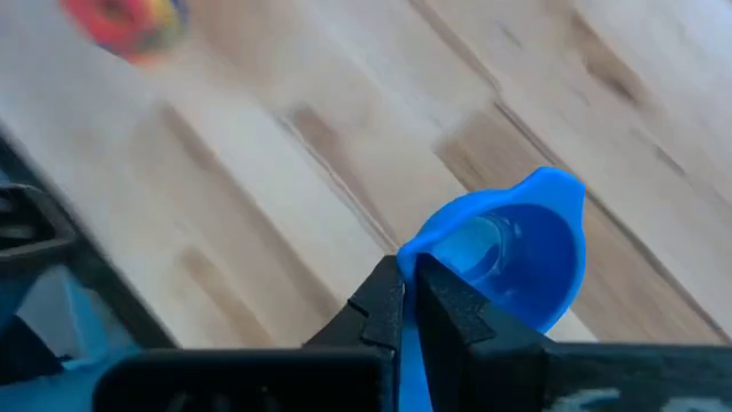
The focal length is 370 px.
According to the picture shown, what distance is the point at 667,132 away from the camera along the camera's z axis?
162 millimetres

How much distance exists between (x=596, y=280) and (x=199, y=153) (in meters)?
0.21

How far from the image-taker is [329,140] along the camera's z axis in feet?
0.62

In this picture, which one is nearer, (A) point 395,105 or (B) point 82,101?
(A) point 395,105

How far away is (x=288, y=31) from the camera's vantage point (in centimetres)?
18.8

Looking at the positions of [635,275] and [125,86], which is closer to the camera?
[635,275]

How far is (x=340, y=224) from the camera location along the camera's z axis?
192mm

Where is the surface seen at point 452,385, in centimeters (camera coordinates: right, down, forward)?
(1.4, 3.2, 6.7)

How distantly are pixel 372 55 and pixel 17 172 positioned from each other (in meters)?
0.23

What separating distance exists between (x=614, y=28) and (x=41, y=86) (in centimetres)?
30.7

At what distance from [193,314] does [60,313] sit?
0.08m

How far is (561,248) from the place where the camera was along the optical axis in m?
0.12

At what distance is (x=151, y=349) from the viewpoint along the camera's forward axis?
219 mm

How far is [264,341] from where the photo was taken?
20.6 centimetres

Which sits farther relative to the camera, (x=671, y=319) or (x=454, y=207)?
(x=671, y=319)

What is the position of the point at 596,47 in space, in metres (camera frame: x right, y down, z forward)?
(0.100, -0.071, 0.164)

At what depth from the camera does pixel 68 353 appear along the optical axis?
0.21 metres
